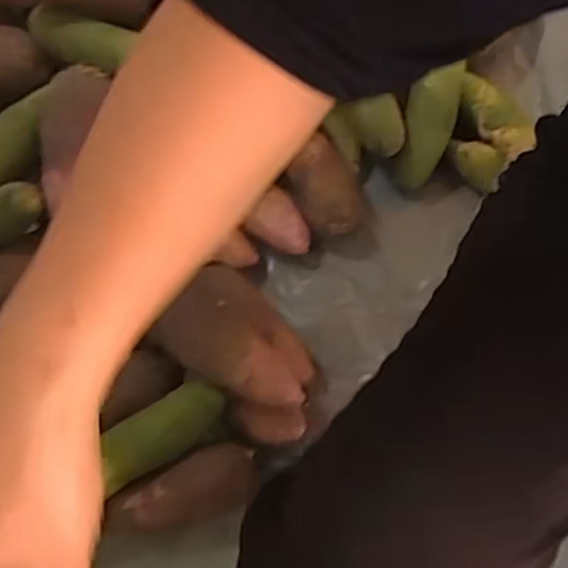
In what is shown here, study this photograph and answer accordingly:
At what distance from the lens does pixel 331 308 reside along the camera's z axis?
74.7 centimetres

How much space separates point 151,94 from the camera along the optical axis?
0.243 meters

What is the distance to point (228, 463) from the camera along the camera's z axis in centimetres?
65.3

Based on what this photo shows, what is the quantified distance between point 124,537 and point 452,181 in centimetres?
53.9

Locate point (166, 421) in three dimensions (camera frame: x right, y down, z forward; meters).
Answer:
(-0.105, 0.137, 0.631)

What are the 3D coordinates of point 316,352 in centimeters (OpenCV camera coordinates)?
(4.5, 8.4, 73.3)

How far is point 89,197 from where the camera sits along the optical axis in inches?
9.83

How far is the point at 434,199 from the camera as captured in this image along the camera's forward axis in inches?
30.14

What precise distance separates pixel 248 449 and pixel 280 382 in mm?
86

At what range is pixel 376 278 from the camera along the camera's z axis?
0.745 metres

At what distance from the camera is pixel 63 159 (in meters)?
0.721

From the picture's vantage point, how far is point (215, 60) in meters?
0.243

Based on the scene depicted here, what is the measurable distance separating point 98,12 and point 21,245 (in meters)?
0.271

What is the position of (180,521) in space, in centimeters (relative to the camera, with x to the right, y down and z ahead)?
(-9.7, 24.4, 65.1)

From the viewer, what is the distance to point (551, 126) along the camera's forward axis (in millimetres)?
426
